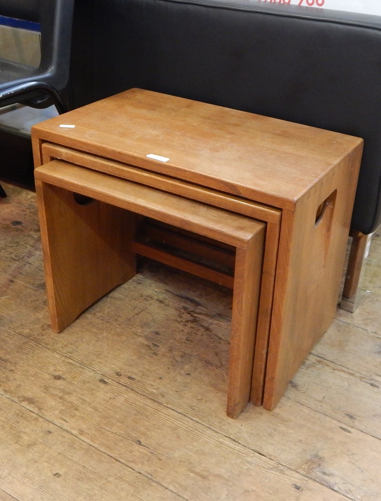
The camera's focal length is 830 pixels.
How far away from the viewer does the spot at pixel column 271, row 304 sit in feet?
5.0 ft

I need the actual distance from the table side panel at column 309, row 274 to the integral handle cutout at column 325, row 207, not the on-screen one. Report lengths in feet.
0.4 ft

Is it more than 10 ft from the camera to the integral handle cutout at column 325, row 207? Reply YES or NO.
NO

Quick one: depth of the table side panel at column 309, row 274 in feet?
5.2 ft

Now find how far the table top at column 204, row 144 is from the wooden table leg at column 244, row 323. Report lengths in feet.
1.2 ft

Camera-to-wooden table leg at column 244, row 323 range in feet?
5.0 ft

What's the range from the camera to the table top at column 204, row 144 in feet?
5.2 ft

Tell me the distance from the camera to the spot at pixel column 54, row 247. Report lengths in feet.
5.7 ft

